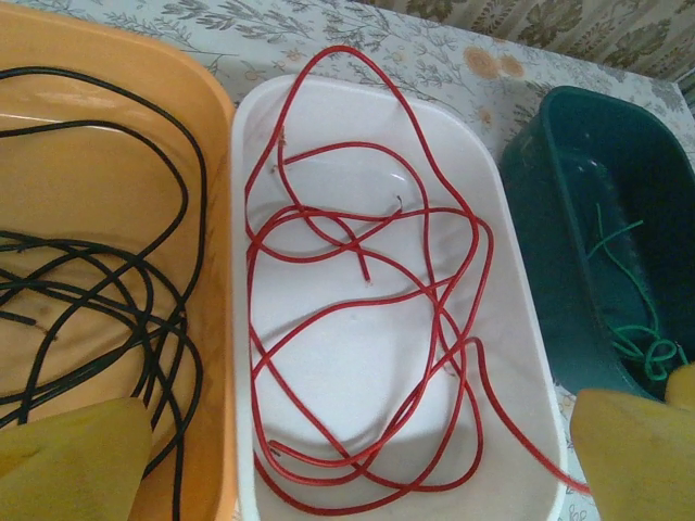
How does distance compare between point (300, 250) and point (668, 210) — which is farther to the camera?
point (668, 210)

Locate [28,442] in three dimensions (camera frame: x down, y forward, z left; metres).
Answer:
(0.032, 0.073, 0.056)

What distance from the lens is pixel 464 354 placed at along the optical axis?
267 millimetres

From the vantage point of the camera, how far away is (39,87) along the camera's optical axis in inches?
7.93

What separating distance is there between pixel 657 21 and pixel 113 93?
561mm

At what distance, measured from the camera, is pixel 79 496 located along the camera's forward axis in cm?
7.3

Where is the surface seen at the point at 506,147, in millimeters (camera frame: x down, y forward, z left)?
(-95, 351, -129)

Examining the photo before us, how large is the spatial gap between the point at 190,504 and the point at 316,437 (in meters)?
0.070

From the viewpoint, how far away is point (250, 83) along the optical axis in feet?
0.972

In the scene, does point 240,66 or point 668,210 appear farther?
point 668,210

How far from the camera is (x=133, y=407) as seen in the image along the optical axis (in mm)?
89

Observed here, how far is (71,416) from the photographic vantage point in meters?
0.083

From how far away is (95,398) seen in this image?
19.5 centimetres

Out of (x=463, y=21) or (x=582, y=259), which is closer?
(x=582, y=259)

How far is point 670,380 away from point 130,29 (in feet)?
1.181

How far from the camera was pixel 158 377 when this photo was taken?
206 millimetres

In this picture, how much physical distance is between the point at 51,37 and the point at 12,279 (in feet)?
0.364

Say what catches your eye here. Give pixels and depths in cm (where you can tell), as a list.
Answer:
- white tray (234, 217): 18.2 cm
- green cable (647, 351)
- dark green tray (565, 217): 27.5 cm
- red cable (358, 252)
- black cable (109, 284)
- orange tray (109, 185): 23.0 cm
